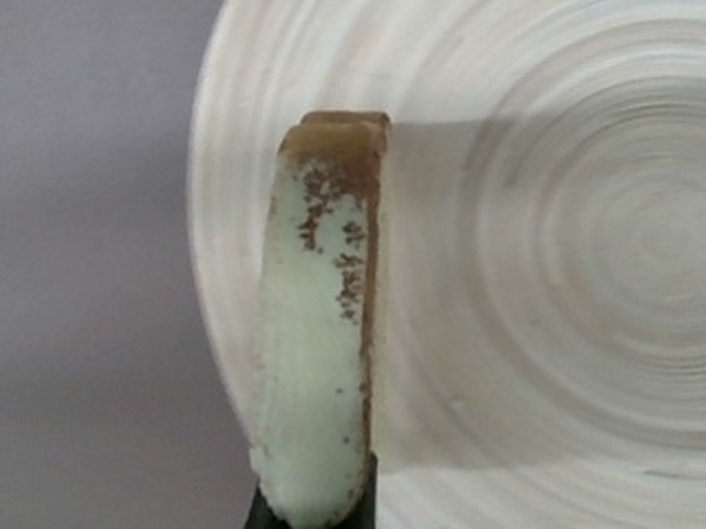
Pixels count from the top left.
[request] The toast at pixel 323,340 and the point at 248,278: which of them is farther from the lens?
[reply] the point at 248,278
[request] What is the Euclidean distance between the point at 393,51 and the toast at pixel 323,340, in centimetres? Don't use digits.
[reply] fifteen centimetres
[request] Let me know the depth of the point at 243,283. I need it in centimetres. Don't use digits.
[reply] thirty centimetres
[request] What's the depth of the point at 120,29 in this frame, in centimetres? Don't use digits.
[reply] thirty-three centimetres
[request] Guess how far the point at 552,170 is from the lens. I need it in centimetres. Don't use digits.
[reply] twenty-seven centimetres
[request] Distance to the point at 407,76 exceeds distance to the point at 362,516 by how much, in centimetres? Don't use digits.
[reply] thirteen centimetres
[request] Distance between the point at 248,278 and the point at 120,29 please
I need it in centimetres. Don't use digits.
[reply] eleven centimetres
